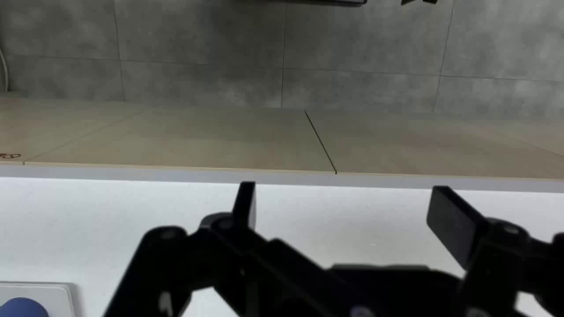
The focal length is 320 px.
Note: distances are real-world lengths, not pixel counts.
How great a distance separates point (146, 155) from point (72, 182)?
0.486 feet

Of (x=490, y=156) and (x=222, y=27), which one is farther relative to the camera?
(x=222, y=27)

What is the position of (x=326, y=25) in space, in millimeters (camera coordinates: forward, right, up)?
(1134, 150, 474)

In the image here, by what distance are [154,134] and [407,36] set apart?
933 millimetres

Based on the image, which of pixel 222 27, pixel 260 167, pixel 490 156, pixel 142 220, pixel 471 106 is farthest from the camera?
pixel 471 106

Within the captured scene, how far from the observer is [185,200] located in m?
0.418

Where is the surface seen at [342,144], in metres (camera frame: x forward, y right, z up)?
(0.668, 0.121, 0.033)

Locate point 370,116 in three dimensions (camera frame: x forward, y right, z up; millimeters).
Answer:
(1039, 281, 141)

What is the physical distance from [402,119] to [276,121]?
1.338 ft

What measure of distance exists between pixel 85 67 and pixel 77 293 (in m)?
0.986

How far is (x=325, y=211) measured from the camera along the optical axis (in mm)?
425

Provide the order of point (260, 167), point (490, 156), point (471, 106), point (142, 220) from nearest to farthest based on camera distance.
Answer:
point (142, 220) → point (260, 167) → point (490, 156) → point (471, 106)

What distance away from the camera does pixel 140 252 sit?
9.9cm

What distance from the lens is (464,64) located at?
1179 mm

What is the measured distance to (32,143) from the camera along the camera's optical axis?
23.24 inches

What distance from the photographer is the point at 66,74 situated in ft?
3.869

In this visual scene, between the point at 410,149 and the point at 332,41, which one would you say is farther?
the point at 332,41

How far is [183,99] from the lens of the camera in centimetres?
120.4

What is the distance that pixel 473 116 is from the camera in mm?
1148

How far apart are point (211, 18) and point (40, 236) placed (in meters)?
0.919

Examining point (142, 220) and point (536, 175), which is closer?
point (142, 220)

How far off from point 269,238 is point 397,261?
0.597ft

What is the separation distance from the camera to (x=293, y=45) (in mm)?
1152
